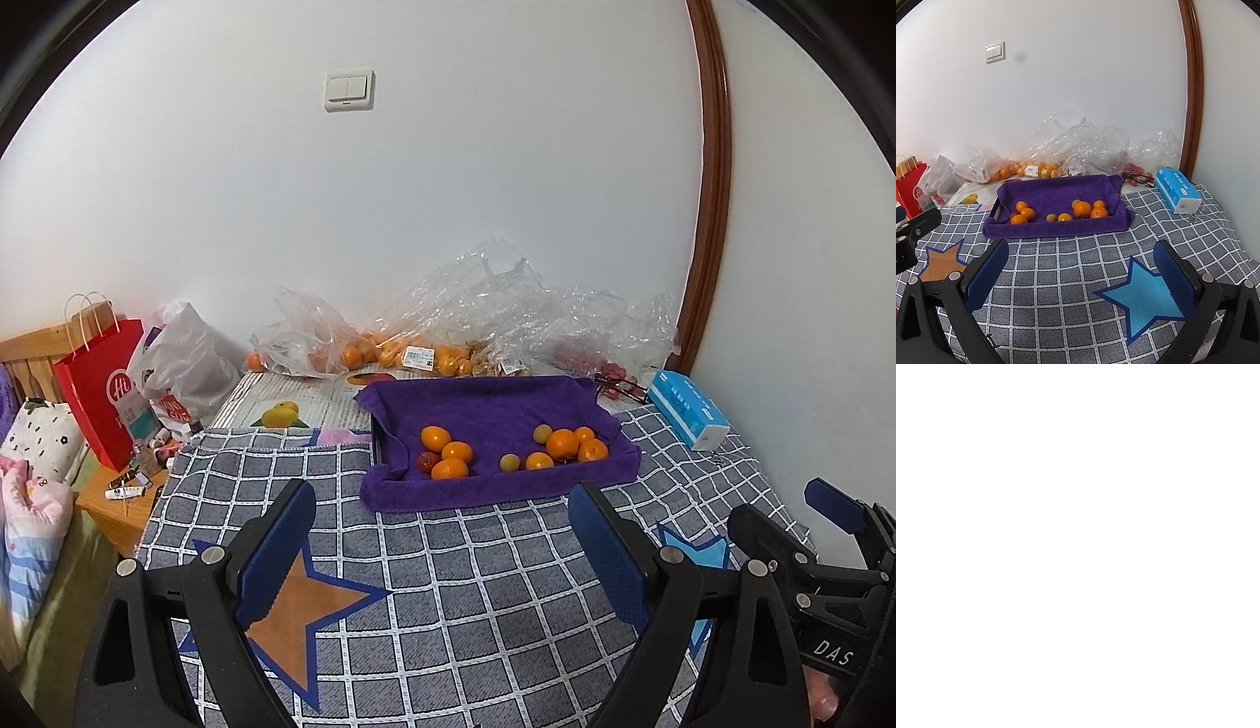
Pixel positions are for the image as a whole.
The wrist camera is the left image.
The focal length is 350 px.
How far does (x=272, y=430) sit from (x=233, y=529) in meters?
0.169

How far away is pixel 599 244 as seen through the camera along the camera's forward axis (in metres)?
0.608

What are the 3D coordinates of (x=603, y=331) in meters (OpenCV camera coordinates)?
(0.270, -0.096, 0.525)

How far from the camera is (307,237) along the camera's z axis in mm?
564

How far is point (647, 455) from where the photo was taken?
1.390ft

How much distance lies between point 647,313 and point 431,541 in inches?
23.75

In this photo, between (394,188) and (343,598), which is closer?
(343,598)

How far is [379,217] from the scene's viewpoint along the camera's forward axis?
1.840ft

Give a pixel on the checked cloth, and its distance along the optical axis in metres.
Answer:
(448, 588), 0.268 metres

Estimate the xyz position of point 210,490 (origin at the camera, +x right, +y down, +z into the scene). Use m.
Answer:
(-0.270, 0.118, 0.322)

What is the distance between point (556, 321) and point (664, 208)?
16.44 inches

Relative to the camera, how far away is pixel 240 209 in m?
0.514

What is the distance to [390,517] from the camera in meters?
0.339

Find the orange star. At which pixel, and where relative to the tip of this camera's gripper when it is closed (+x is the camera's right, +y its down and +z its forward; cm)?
[296, 610], offset (-12.3, 15.3, 9.8)

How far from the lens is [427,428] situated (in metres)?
0.425

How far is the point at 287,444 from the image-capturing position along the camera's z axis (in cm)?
41.6

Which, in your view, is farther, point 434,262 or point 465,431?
point 434,262

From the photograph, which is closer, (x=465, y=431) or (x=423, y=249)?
(x=465, y=431)

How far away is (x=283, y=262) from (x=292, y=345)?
0.690ft
